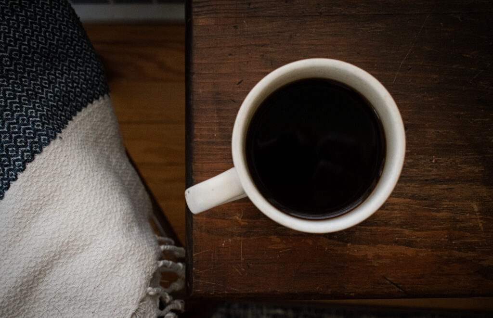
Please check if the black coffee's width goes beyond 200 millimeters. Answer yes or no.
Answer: No
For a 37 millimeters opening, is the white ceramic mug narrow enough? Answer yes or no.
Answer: No
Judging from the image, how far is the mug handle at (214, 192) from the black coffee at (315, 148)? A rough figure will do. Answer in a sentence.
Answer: My estimate is 74 millimeters.
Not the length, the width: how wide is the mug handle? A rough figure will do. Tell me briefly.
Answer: 14 millimeters
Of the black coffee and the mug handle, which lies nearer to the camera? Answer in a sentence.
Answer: I'd say the mug handle.
